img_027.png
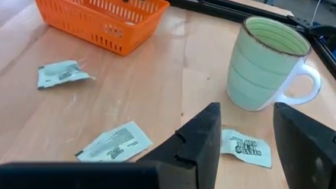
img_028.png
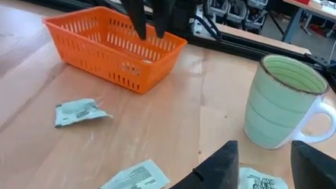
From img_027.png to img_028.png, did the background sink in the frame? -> yes
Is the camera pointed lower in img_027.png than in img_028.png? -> yes
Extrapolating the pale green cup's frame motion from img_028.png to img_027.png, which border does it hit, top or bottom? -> top
